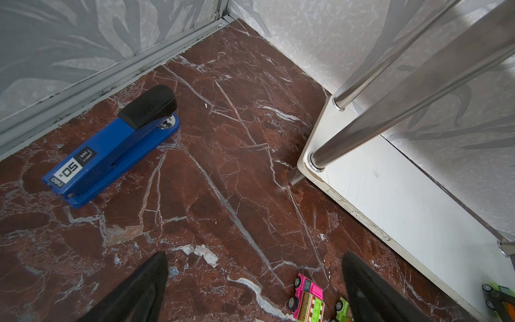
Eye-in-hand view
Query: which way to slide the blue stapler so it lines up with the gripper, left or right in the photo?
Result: Right
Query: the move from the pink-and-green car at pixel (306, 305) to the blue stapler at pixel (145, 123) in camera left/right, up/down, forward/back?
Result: Left by 18.2 cm; up by 19.6 cm; back by 0.8 cm
